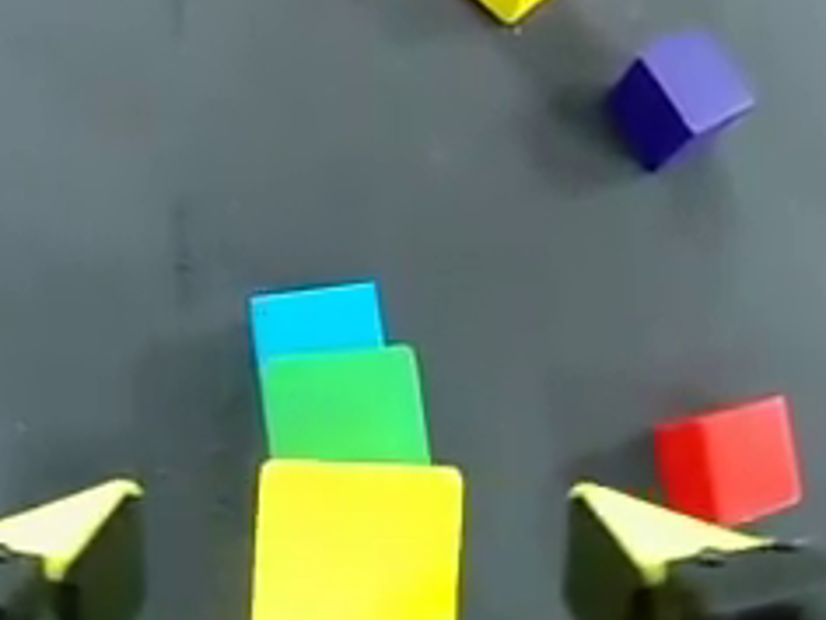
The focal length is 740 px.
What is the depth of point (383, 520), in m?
0.104
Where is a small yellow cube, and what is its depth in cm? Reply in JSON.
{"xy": [355, 562], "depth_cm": 10.2}
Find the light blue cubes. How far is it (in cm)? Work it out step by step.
Pixel: (320, 324)
Endpoints: (253, 333), (380, 308)
Span in the image = √((380 - 253)² + (333 - 308)²) = 129 px
Physical span ≈ 3.1 cm
Depth = focal length × physical span / span in the image = 740 × 3.1 / 129 = 17.8 cm
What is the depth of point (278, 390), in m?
0.139
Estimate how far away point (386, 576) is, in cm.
10.1
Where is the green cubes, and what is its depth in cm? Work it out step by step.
Pixel: (344, 404)
Endpoints: (264, 404), (421, 404)
Span in the image = 421 - 264 = 157 px
Physical span ≈ 3.1 cm
Depth = focal length × physical span / span in the image = 740 × 3.1 / 157 = 14.6 cm
